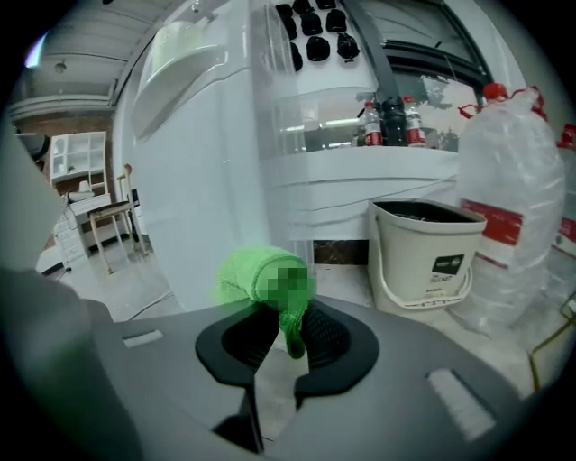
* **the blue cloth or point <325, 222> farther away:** Can't see any blue cloth
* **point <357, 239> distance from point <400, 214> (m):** 0.15
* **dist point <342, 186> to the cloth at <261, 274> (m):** 0.37
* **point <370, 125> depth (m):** 0.38
